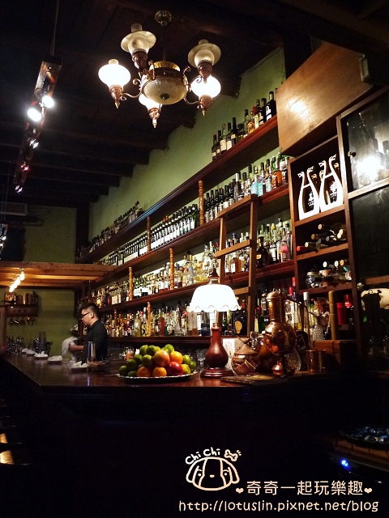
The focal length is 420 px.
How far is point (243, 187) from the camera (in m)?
3.306
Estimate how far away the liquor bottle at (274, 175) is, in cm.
289.5
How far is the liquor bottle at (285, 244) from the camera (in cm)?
288.2
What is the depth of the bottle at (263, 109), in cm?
341.0
